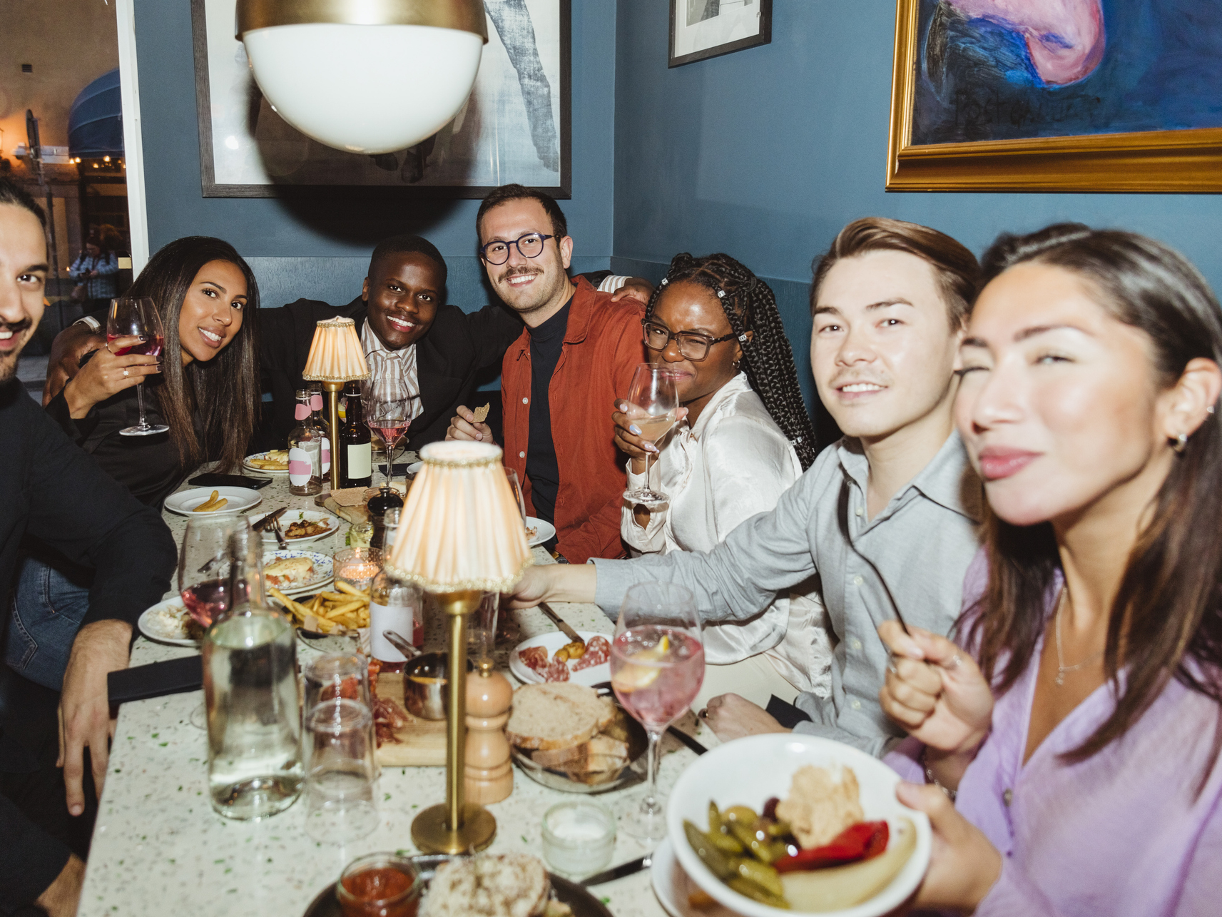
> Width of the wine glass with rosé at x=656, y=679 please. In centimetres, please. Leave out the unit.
7.1
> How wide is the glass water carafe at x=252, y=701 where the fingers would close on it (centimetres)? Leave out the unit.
7.8
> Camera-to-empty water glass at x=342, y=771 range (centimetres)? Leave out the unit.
86.0
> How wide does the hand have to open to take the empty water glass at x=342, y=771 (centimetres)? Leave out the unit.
5.4
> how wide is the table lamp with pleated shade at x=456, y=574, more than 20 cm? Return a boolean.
false
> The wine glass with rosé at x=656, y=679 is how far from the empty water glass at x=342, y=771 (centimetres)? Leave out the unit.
27.4
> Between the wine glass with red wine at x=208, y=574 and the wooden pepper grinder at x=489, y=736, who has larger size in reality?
wine glass with red wine
